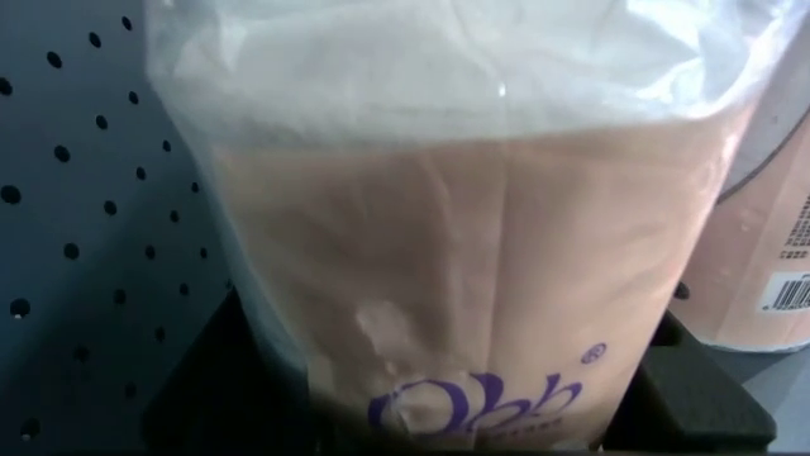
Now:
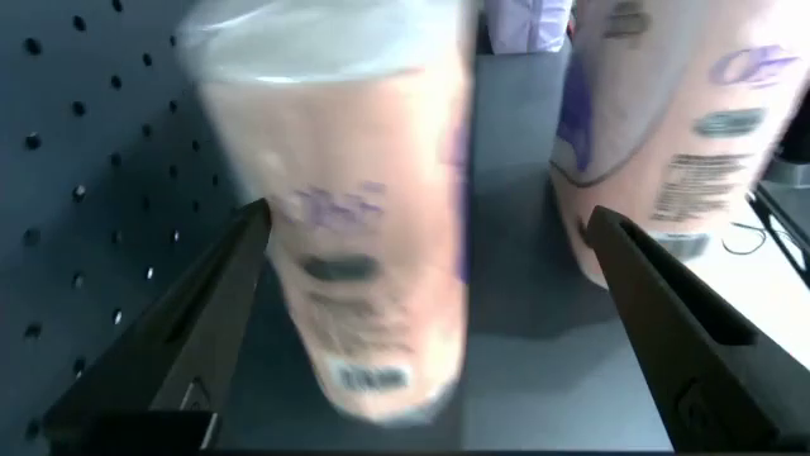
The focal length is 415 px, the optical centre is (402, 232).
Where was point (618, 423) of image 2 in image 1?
out of view
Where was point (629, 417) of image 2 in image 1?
out of view
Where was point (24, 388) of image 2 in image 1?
out of view
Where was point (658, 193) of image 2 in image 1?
[792, 225]
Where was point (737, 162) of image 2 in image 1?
out of view
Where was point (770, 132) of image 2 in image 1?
out of view
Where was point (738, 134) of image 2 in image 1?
out of view
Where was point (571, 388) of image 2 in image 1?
out of view
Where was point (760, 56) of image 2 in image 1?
out of view
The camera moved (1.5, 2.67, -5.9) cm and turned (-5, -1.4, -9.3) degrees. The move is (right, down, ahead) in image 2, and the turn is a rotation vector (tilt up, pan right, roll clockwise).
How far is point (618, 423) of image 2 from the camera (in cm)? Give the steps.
In image 1: out of view, so can't triangulate
Depth by eye: about 20.8 cm
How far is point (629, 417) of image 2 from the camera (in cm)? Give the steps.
In image 1: out of view, so can't triangulate
Depth by eye: about 20.9 cm
